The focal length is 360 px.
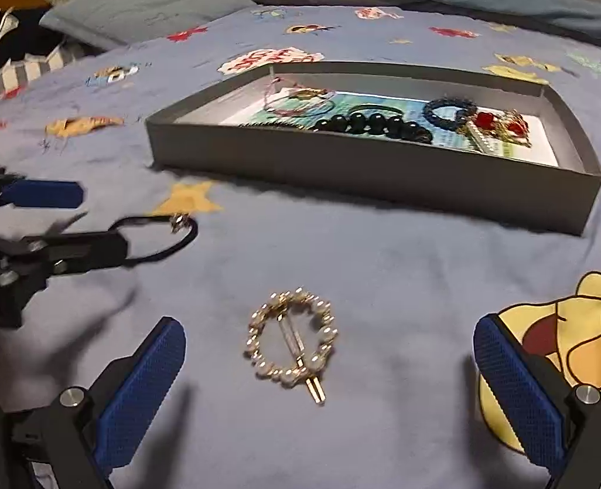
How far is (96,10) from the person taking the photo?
0.726 meters

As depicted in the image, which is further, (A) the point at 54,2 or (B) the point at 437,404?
(A) the point at 54,2

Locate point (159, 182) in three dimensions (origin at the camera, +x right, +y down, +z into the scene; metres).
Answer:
(-0.101, -0.043, 0.241)

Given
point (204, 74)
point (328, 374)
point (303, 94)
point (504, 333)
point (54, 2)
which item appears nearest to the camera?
point (504, 333)

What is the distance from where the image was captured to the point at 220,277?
175 millimetres

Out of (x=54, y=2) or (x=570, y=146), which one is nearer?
(x=570, y=146)

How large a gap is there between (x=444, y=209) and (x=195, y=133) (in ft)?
0.518

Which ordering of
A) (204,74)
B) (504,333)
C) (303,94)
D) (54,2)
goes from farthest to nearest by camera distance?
1. (54,2)
2. (204,74)
3. (303,94)
4. (504,333)

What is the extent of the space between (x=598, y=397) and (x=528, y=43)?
868 mm

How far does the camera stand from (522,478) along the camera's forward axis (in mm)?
84

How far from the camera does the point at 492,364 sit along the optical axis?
0.094 meters

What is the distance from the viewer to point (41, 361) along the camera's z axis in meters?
0.144

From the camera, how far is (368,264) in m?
0.159

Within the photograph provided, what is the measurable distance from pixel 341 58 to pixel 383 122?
0.941ft

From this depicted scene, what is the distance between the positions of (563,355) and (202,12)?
1.202 meters

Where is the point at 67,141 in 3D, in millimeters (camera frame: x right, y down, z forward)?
(-252, -105, 317)

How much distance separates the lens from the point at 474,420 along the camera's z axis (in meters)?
0.105

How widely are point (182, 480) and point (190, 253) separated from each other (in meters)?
0.118

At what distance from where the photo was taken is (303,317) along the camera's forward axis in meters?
0.150

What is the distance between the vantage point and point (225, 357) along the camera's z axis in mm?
147

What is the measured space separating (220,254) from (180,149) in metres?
0.095

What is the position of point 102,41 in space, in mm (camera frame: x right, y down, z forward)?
(-530, -514, 727)

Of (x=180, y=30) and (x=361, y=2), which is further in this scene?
(x=361, y=2)
